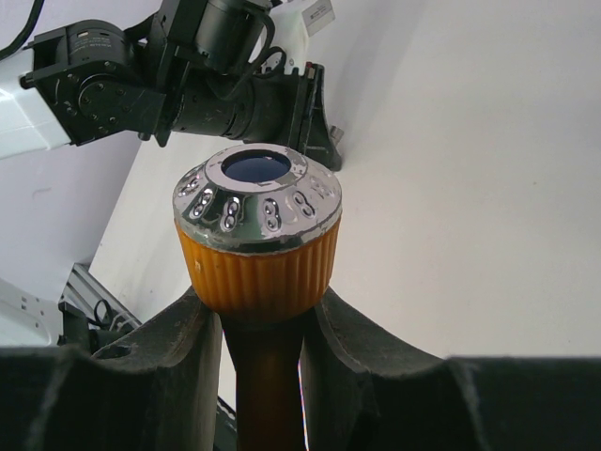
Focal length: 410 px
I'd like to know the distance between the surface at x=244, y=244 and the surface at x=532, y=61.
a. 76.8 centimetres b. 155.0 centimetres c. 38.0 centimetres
c
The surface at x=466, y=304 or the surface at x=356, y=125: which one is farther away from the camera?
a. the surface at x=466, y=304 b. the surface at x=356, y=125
b
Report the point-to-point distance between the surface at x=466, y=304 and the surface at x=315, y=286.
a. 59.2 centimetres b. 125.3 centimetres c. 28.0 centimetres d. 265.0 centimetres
c
